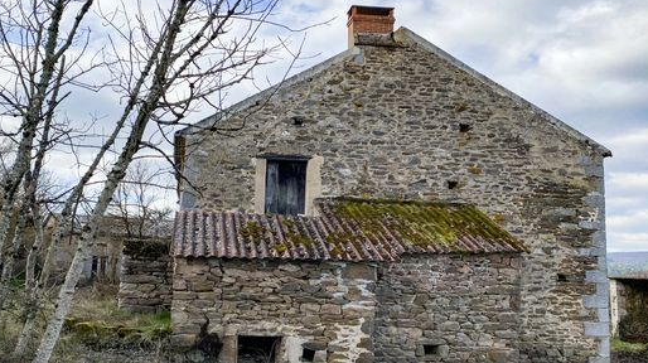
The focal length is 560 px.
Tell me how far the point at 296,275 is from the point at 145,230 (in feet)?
48.0

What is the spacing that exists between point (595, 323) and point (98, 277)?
14.2m

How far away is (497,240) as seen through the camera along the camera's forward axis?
31.3ft

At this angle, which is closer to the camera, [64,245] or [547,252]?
[547,252]

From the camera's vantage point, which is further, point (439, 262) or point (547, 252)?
point (547, 252)

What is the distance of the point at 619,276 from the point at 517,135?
14.3 metres

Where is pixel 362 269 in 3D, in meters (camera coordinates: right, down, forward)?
(0.55, 1.29, 8.25)

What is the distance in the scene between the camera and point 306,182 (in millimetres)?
10925

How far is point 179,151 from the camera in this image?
11.7m

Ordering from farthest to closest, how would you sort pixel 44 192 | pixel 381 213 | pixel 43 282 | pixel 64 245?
pixel 64 245 → pixel 381 213 → pixel 44 192 → pixel 43 282

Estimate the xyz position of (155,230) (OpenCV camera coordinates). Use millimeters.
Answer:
(-6693, 1928, 21579)

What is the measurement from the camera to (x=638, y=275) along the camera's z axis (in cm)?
2235

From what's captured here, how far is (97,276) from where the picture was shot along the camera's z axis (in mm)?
18087

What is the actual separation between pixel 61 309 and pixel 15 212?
9199mm

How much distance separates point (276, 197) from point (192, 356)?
3.93 meters

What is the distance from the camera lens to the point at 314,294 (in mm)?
8109

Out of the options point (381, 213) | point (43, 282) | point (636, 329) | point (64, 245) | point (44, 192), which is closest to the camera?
point (43, 282)

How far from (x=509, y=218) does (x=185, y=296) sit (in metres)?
6.85

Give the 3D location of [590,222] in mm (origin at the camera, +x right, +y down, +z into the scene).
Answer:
(5329, 832, 11762)

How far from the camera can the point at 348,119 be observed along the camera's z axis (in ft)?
36.7

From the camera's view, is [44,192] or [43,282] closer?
[43,282]

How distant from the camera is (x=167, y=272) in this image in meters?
10.9

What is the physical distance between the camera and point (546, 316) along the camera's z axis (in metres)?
11.2
